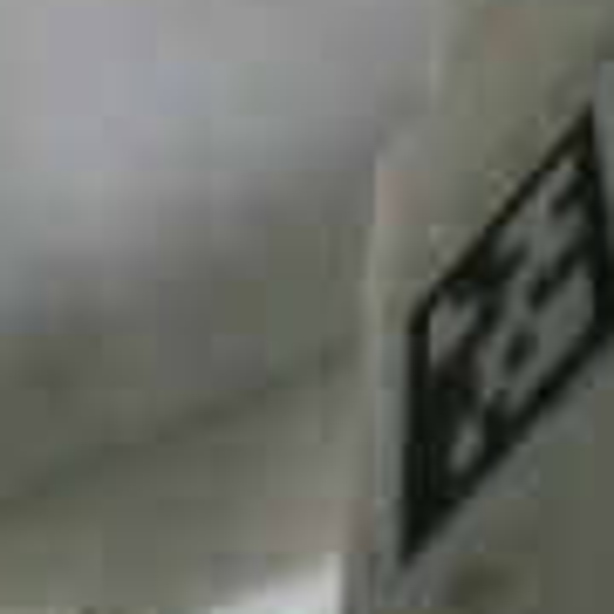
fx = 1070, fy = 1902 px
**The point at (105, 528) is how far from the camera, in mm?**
Somewhere near 160 mm.

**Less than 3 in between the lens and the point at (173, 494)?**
no

